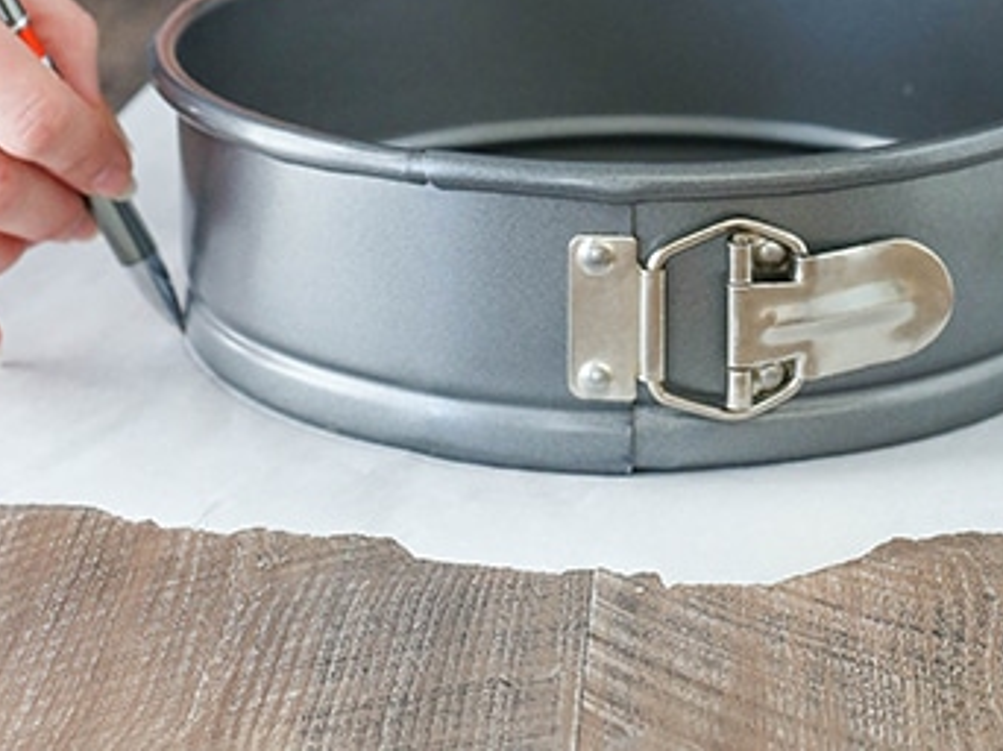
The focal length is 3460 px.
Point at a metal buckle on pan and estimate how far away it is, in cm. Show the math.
Location: (761, 315)
Edge pixels: (570, 327), (951, 300)
Apparent size = sqrt((951 - 570)^2 + (327 - 300)^2) = 382 px
Real size ≈ 8.8 cm
Depth = focal length * real size / apparent size = 3460 * 8.8 / 382 = 79.7 cm
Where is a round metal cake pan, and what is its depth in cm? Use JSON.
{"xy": [640, 192], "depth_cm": 77.8}
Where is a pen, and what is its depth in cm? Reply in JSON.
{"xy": [16, 16], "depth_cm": 85.0}
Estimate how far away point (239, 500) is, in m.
0.815
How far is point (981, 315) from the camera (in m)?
0.837
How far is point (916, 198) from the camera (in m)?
0.804
